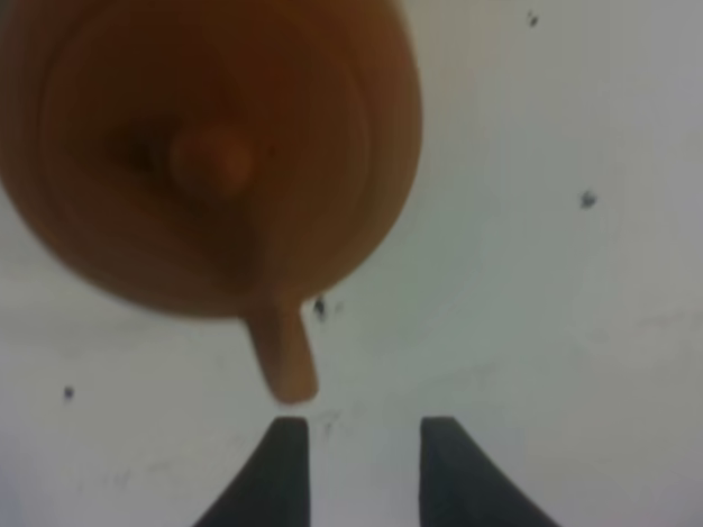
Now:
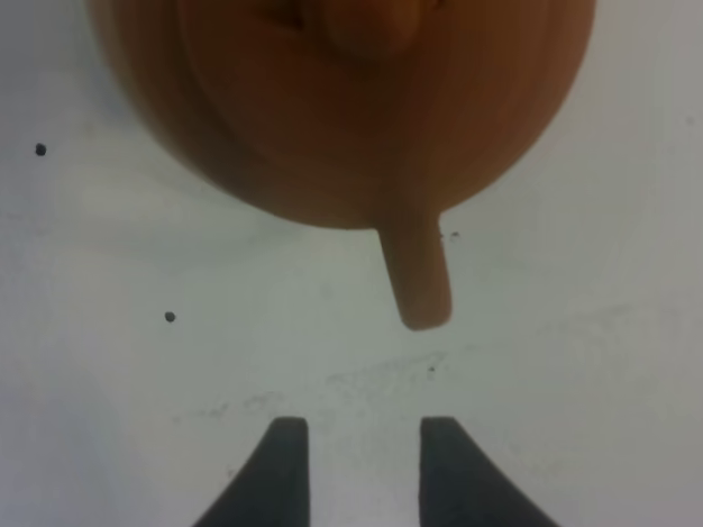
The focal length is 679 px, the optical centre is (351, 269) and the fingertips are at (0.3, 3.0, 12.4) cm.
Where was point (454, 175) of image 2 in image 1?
[305, 275]
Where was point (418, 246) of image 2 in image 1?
[278, 335]
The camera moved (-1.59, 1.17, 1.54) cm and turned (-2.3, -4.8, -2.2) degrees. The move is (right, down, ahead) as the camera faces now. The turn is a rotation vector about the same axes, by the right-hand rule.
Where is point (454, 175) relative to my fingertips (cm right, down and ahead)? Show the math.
Match in image 1: (305, 275)
Lens distortion: small
With the camera's turn undone = (305, 275) rotated by (2.3, 4.8, 2.2) degrees = (362, 247)
Parallax in x = 362 - 454 = -92 px
Pixels from centre = 362 - 351 = 11 px
Depth = (focal length × move right - pixels from centre × move ahead) / parallax = (679 × (-1.59) - 11 × 1.54) / (-92) = (-1079.61 - 16.94) / (-92) = -1096.55 / (-92) = 11.9 cm
Right of the camera = (x - centre x) × depth / focal length = (454 - 351) × 11.9 / 679 = 1.8 cm
Down from the camera = (y - centre y) × depth / focal length = (175 - 269) × 11.9 / 679 = -1.6 cm
From the fingertips = (right, down, depth) - fingertips = (1.8, -1.6, 11.9) - (0.3, 3.0, 12.4) = (1.5, -4.6, -0.5) cm
If I closed now, would that point be between the fingertips? no
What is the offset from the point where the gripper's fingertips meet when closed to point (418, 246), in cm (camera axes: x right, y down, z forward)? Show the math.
Match in image 1: (278, 335)
Lens distortion: small
With the camera's turn undone = (278, 335) rotated by (2.3, 4.8, 2.2) degrees = (333, 306)
Parallax in x = 333 - 418 = -85 px
Pixels from centre = 333 - 351 = -18 px
Depth = (focal length × move right - pixels from centre × move ahead) / parallax = (679 × (-1.59) - (-18) × 1.54) / (-85) = (-1079.61 - (-27.72)) / (-85) = -1051.89 / (-85) = 12.4 cm
Right of the camera = (x - centre x) × depth / focal length = (418 - 351) × 12.4 / 679 = 1.2 cm
Down from the camera = (y - centre y) × depth / focal length = (246 - 269) × 12.4 / 679 = -0.4 cm
From the fingertips = (right, down, depth) - fingertips = (1.2, -0.4, 12.4) - (0.3, 3.0, 12.4) = (0.9, -3.4, 0.0) cm
If I closed now, would that point be between the fingertips? no
